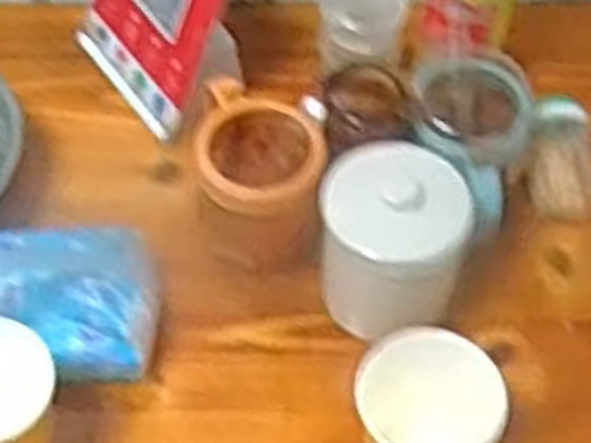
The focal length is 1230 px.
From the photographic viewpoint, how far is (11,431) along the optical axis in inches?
25.49

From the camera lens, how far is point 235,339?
2.659ft

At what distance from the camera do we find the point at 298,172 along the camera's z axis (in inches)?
30.79

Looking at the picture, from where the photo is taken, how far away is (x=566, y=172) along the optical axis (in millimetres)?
862

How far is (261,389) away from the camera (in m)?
0.79

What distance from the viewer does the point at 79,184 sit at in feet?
2.83

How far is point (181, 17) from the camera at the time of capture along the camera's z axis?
85.0cm

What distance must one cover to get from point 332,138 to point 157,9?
0.554 ft

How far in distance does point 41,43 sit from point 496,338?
1.386ft

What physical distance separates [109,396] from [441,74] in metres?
0.30

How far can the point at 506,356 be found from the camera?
0.80m

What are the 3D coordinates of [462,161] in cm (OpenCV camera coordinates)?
(10.2, -3.7, 76.8)

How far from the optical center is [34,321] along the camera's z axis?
737 mm

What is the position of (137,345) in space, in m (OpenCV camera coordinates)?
(-0.097, 0.075, 0.746)

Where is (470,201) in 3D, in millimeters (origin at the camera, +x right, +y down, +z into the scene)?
(104, -11, 746)
